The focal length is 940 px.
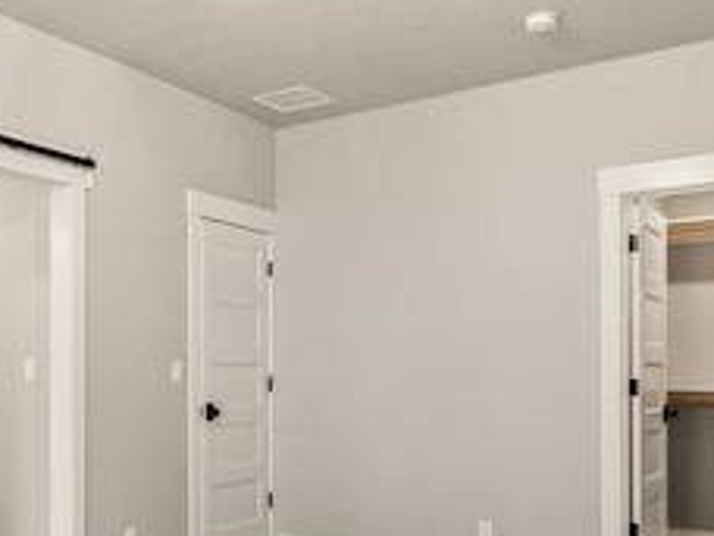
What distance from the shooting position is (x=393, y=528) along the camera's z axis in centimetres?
578

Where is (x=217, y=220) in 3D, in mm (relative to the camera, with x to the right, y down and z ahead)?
(-868, -282, 5776)

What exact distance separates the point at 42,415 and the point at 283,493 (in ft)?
6.39

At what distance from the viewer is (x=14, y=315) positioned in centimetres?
492

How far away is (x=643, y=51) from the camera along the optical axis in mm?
5423

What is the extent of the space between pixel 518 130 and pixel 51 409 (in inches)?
120

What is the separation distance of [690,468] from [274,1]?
4.58m

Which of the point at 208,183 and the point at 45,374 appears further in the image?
the point at 208,183

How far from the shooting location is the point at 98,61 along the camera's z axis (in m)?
4.93

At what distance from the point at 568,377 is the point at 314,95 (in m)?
2.17

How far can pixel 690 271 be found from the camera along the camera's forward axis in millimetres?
7267

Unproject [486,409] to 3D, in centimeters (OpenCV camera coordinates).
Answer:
(71, 83, 563)

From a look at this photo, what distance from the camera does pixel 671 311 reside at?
7264 mm

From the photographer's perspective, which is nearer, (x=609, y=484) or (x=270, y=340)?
(x=609, y=484)

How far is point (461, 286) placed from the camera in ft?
19.0

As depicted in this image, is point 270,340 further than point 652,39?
Yes

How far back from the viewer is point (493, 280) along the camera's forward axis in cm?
571

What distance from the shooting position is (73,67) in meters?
4.74

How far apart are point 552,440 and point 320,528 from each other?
5.09 ft

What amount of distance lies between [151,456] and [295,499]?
53.0 inches

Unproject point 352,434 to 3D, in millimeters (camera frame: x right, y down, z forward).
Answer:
(-46, 1054, 5962)
